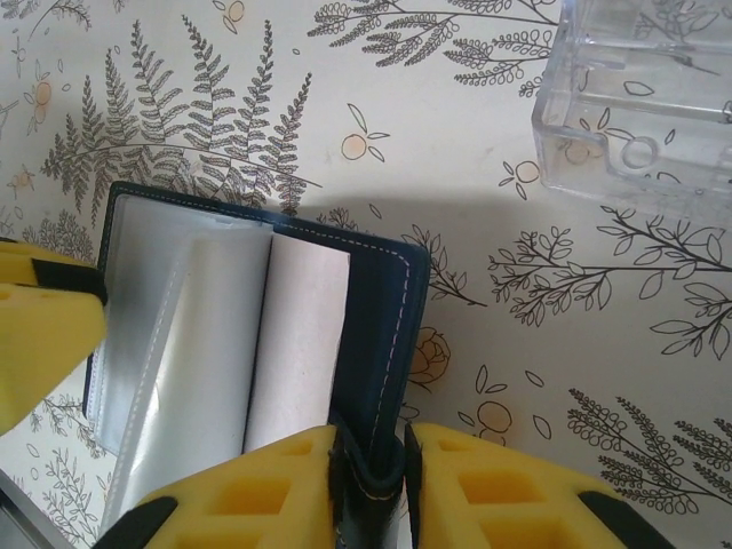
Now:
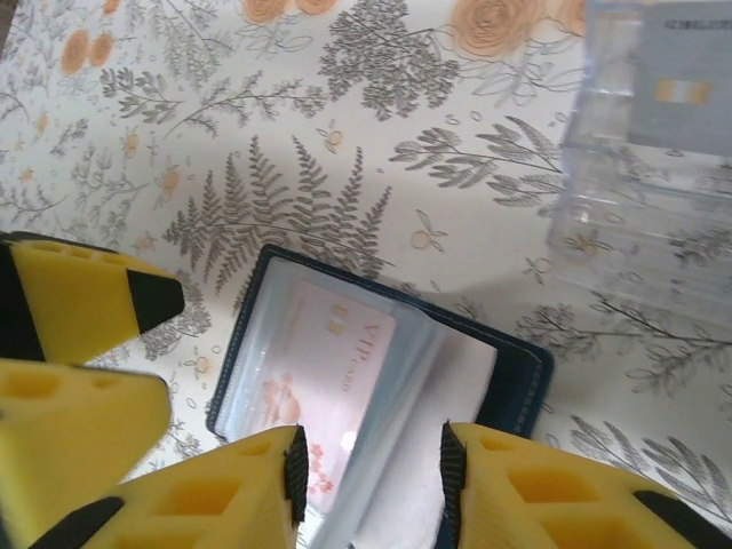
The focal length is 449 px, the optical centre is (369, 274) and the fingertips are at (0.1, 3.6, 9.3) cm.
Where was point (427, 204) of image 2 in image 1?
[361, 93]
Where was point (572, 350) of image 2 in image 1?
[571, 295]
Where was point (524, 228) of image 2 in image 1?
[500, 116]
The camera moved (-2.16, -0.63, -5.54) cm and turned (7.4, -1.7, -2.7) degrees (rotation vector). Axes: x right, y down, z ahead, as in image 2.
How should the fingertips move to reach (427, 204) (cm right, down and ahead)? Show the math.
Match in image 1: (361, 93)
Lens distortion: small
Corrected for the turn = (361, 93) rotated by (-7.4, 1.7, 2.7) degrees = (381, 158)
Shift in x = 381 - 427 = -46 px
Pixels from centre = 381 - 369 = 12 px
Depth = (focal length * move right - pixels from centre * move ahead) / shift = (449 * (-2.16) - 12 * (-5.54)) / (-46) = (-969.84 - (-66.48)) / (-46) = -903.36 / (-46) = 19.6 cm
Right of the camera = (x - centre x) * depth / focal length = (427 - 369) * 19.6 / 449 = 2.5 cm
Down from the camera = (y - centre y) * depth / focal length = (204 - 274) * 19.6 / 449 = -3.1 cm
From the fingertips = (right, down, depth) - fingertips = (2.5, -3.1, 19.6) - (0.1, 3.6, 9.3) = (2.4, -6.7, 10.3) cm
Between the fingers? no
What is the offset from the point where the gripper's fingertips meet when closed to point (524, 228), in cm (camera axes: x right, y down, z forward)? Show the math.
Match in image 1: (500, 116)
Lens distortion: small
Corrected for the turn = (500, 116) rotated by (-7.4, 1.7, 2.7) degrees = (516, 184)
Shift in y = 184 - 228 = -44 px
Pixels from centre = 184 - 274 = -90 px
Depth = (focal length * move down - pixels from centre * move ahead) / shift = (449 * (-0.63) - (-90) * (-5.54)) / (-44) = (-282.87 - 498.6) / (-44) = -781.47 / (-44) = 17.8 cm
Right of the camera = (x - centre x) * depth / focal length = (524 - 369) * 17.8 / 449 = 6.1 cm
Down from the camera = (y - centre y) * depth / focal length = (228 - 274) * 17.8 / 449 = -1.8 cm
From the fingertips = (right, down, depth) - fingertips = (6.1, -1.8, 17.8) - (0.1, 3.6, 9.3) = (6.0, -5.4, 8.5) cm
Between the fingers? no
